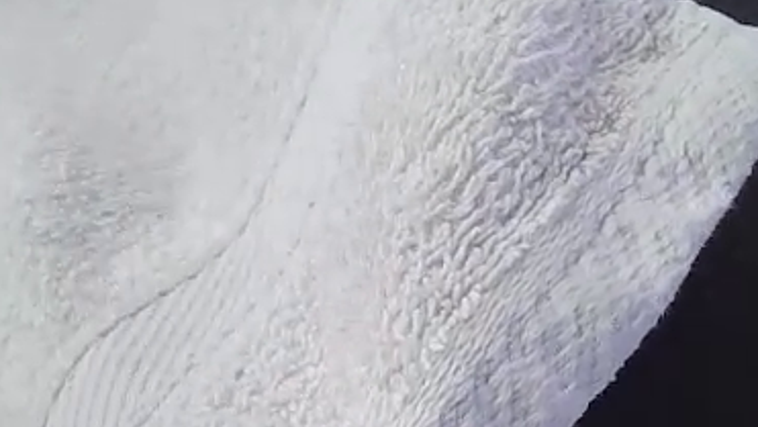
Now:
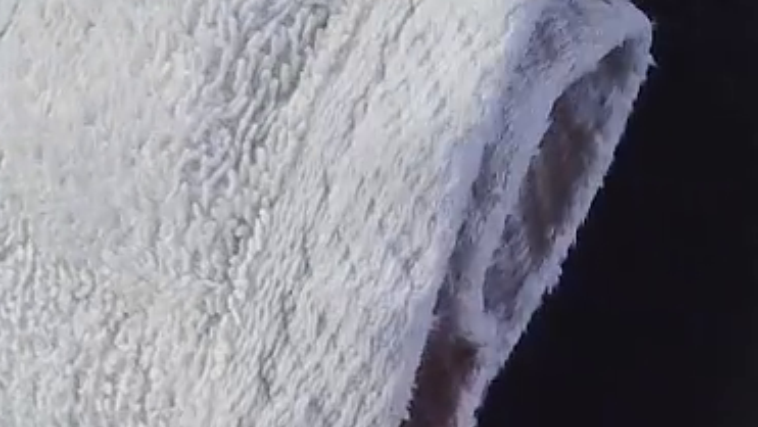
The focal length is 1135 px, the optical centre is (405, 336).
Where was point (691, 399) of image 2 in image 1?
out of view
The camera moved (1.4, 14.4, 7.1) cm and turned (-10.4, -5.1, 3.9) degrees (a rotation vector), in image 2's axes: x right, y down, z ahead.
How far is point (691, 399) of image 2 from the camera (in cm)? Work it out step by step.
In image 1: out of view, so can't triangulate
Depth ≈ 12.1 cm
